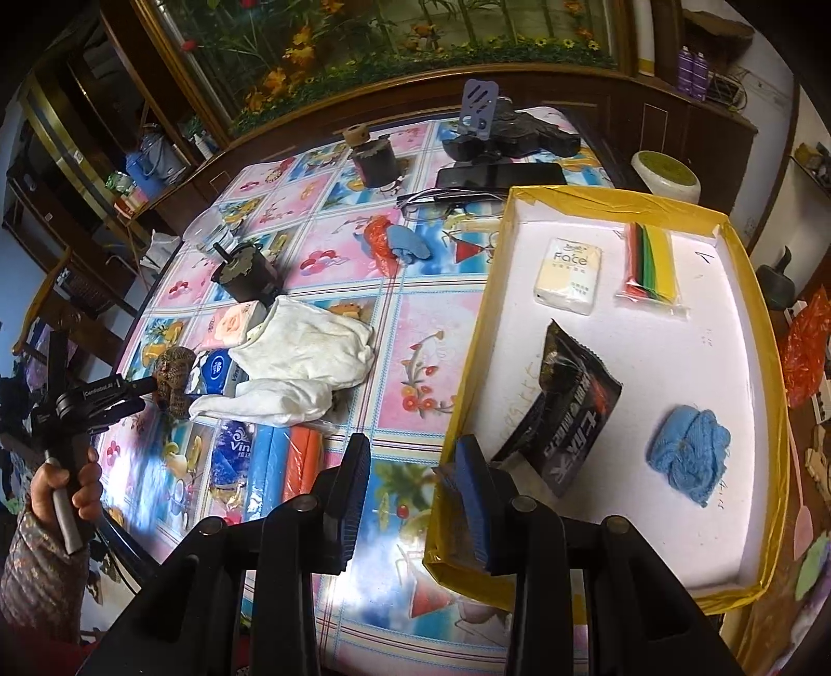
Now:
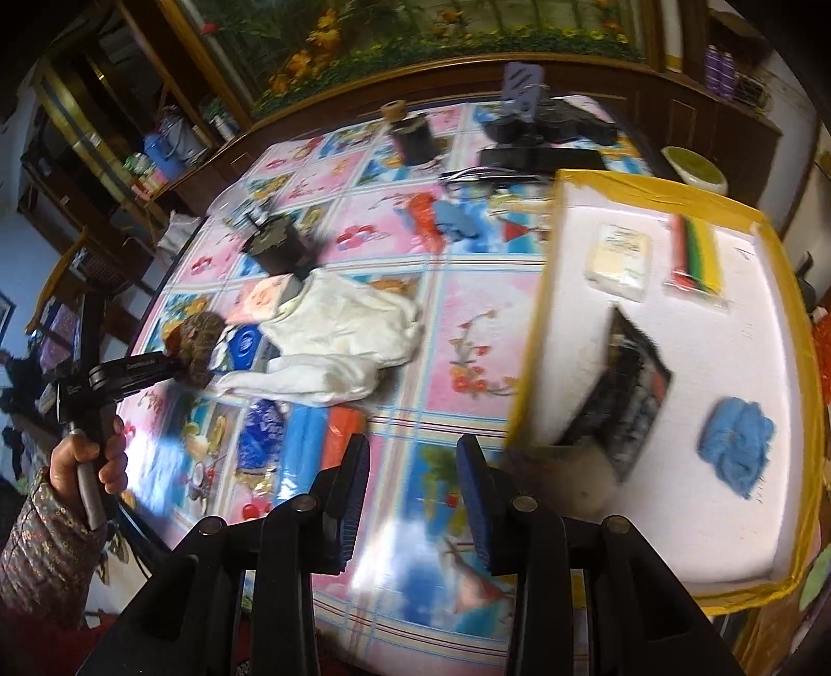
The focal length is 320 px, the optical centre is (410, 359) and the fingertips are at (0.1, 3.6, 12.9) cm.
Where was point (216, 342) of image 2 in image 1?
[190, 368]
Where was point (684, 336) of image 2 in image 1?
[635, 347]
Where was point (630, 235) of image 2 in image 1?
[579, 249]
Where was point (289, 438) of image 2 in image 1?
[255, 456]
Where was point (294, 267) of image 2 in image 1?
[260, 294]
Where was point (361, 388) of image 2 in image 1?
[316, 410]
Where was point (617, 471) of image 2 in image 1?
[553, 485]
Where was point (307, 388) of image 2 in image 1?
[267, 411]
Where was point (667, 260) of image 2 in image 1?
[620, 271]
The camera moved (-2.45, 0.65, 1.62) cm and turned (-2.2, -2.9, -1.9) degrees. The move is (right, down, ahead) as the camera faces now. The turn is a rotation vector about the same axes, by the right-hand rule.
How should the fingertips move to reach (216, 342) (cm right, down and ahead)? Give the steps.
In image 1: (190, 368)
Lens distortion: too large to triangulate
Depth ≈ 29.0 cm
Right of the camera ≈ -20.3 cm
Down from the camera ≈ -1.7 cm
Offset = (right, down, depth) - fingertips = (-20.3, -1.7, 29.0) - (0.1, 3.6, 12.9) = (-20.4, -5.3, 16.1) cm
Between the fingers? no
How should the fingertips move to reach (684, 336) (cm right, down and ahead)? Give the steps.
In image 1: (635, 347)
Lens distortion: too large to triangulate
Depth ≈ 17.1 cm
Right of the camera ≈ 20.3 cm
Down from the camera ≈ -1.7 cm
Offset = (right, down, depth) - fingertips = (20.3, -1.7, 17.1) - (0.1, 3.6, 12.9) = (20.2, -5.3, 4.2) cm
Between the fingers? no
